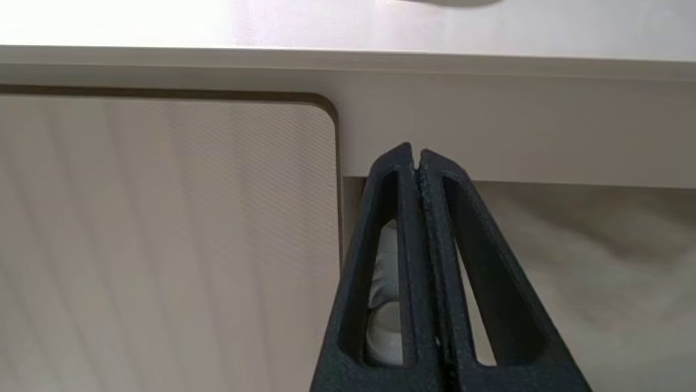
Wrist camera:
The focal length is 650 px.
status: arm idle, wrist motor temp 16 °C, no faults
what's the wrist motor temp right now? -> The wrist motor is at 16 °C.
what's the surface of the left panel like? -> Faint vertical ribs with a fine texture
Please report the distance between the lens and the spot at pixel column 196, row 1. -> That's 487 millimeters.
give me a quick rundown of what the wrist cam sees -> A black two-finger gripper points up from the bottom of the frame, in front of pale furniture. On the left is a ribbed light panel with a rounded corner and a dark edge, and on the right is an open-looking recess. A bright, light-coloured top surface runs across the upper part of the view.
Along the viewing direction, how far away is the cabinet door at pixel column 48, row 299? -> Roughly 580 millimeters.
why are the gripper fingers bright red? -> They aren't red, they're black
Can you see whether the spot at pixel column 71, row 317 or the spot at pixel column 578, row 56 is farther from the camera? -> I'd go with the spot at pixel column 71, row 317.
